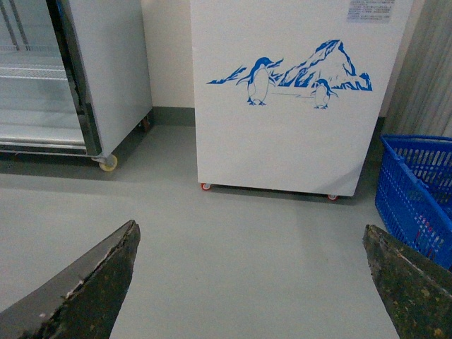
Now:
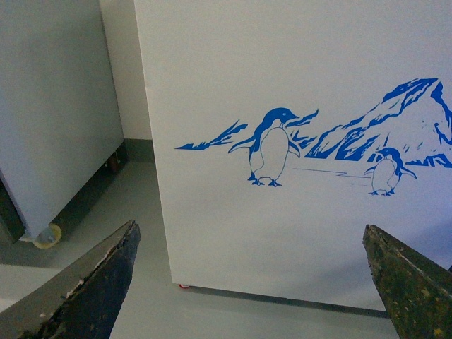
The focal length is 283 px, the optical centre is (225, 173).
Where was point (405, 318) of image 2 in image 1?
on the gripper
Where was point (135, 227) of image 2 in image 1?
on the gripper
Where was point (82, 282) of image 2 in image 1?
on the gripper
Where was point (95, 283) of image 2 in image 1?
on the gripper
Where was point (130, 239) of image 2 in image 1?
on the gripper
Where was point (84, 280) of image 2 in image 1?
on the gripper
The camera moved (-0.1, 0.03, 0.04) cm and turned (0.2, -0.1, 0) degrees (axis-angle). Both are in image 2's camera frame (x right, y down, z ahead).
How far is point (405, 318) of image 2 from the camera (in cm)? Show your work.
In image 1: it moves with the camera, so can't triangulate
Depth ≈ 7.9 cm
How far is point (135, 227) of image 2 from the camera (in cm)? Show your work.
In image 1: it moves with the camera, so can't triangulate
Depth ≈ 9.9 cm
